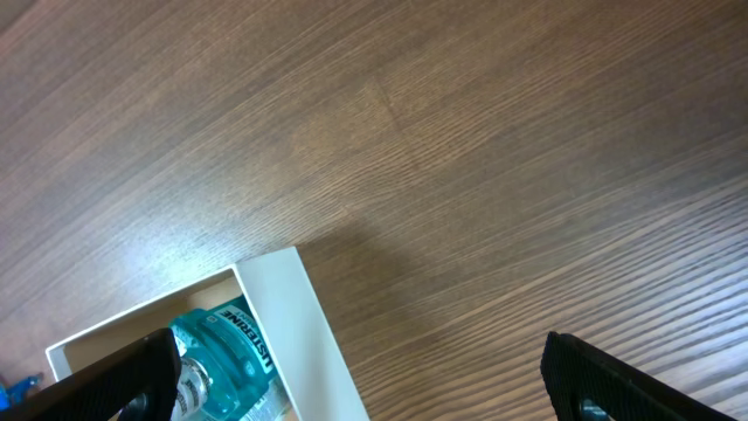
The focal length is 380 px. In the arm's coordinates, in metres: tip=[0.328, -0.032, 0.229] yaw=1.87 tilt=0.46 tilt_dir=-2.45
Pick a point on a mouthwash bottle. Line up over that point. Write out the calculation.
Mouthwash bottle: pixel (229, 373)
Spot straight below the gripper: (423, 246)
Gap right in the image ≈ -0.111 m
Gap up in the image ≈ -0.068 m
Image right, in the arm's axes = (cos(yaw), sin(yaw)) = (cos(1.87), sin(1.87)) = (-0.295, 0.956)
Image up, in the arm's axes = (-sin(yaw), cos(yaw)) = (-0.956, -0.295)
Move = gap right × image right + gap up × image up = -0.111 × (-0.295, 0.956) + (-0.068) × (-0.956, -0.295) = (0.098, -0.086) m
New position = tip + move = (0.328, -0.032) + (0.098, -0.086) = (0.426, -0.118) m
Distance to move = √(0.098² + (-0.086)²) = 0.130 m
Lined up before the move (within 0.02 m)? 0.130 ≥ 0.02, so no
